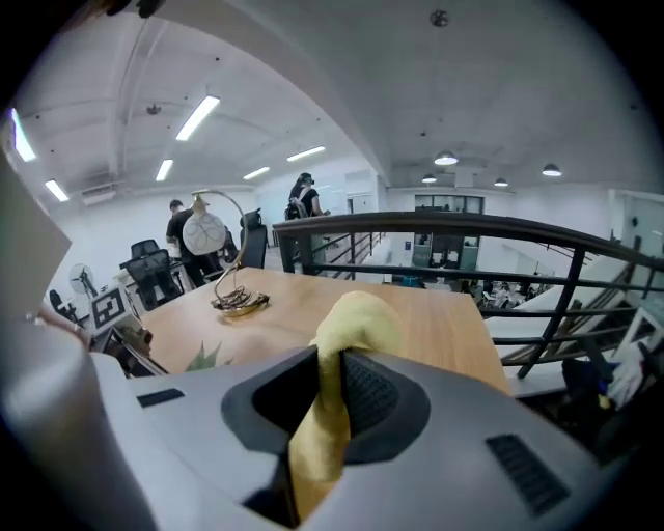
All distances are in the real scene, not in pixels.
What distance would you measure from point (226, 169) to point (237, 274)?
6.24 meters

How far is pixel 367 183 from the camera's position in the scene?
439.4 cm

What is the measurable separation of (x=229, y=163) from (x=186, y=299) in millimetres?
6292

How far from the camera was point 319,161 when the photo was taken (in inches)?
181.29

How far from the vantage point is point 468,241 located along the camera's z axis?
5837 mm

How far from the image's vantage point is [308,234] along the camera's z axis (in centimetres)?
76.0

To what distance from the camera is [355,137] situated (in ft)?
6.15

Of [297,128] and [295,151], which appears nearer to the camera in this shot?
[297,128]

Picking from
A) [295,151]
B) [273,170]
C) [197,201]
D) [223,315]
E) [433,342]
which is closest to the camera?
[433,342]

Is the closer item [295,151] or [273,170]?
[295,151]

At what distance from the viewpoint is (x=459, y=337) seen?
0.29 metres

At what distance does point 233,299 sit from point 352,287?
1.422 feet

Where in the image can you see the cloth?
[351, 324]

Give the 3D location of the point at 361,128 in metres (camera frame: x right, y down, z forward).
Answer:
(0.420, -1.963, 1.732)

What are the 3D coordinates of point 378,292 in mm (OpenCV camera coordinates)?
(164, 85, 533)

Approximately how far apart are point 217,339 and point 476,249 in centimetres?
891.5

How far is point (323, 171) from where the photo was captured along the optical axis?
15.544 ft

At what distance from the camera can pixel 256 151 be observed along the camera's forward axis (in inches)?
162.61
